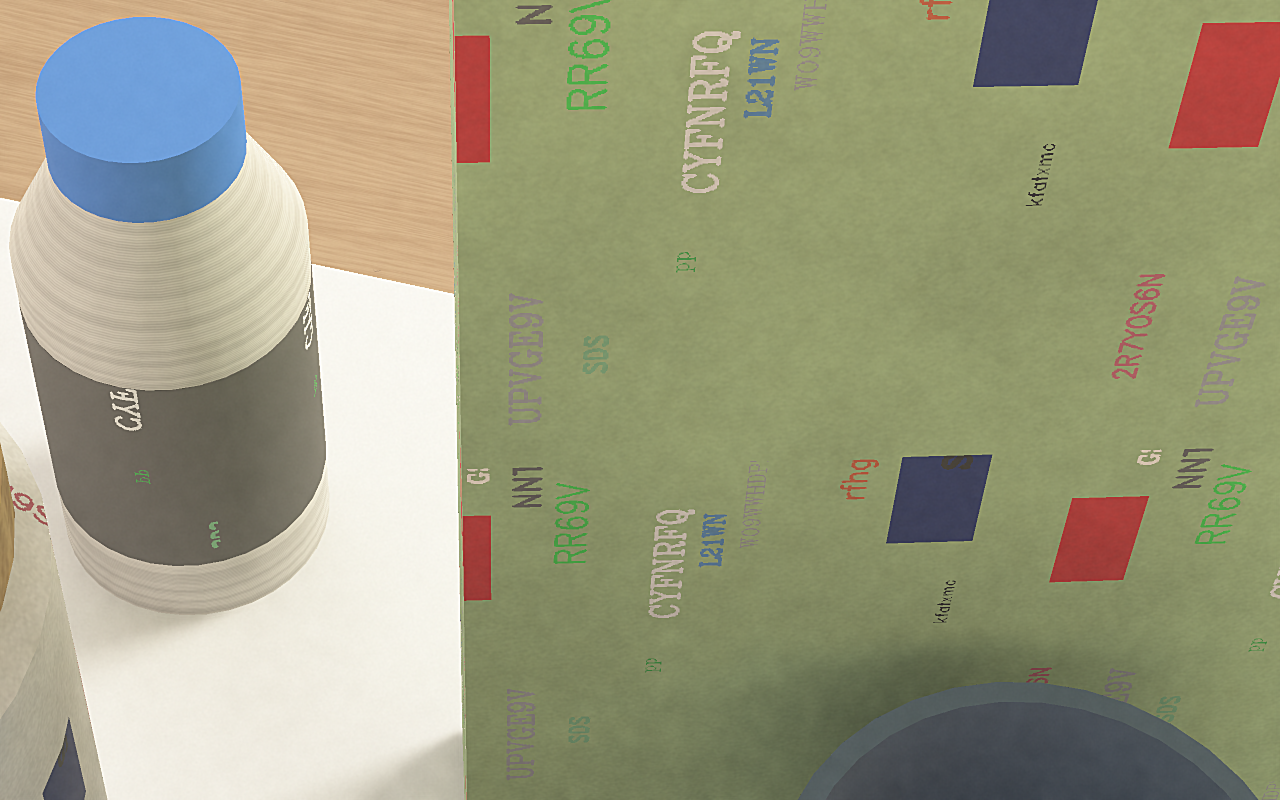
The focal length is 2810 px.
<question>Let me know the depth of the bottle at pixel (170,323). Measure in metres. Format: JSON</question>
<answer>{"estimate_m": 0.42}</answer>
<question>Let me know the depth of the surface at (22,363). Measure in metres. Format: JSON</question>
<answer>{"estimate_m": 0.51}</answer>
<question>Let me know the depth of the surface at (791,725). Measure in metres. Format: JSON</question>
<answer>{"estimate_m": 0.38}</answer>
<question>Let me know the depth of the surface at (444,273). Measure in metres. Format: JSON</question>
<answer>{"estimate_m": 1.59}</answer>
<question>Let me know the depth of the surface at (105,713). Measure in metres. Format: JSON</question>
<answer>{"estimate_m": 0.47}</answer>
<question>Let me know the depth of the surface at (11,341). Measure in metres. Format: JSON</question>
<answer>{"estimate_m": 0.52}</answer>
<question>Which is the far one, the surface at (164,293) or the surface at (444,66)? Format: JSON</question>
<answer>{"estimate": "surface at (444,66)"}</answer>
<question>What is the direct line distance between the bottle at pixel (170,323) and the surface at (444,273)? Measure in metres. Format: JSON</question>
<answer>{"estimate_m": 1.17}</answer>
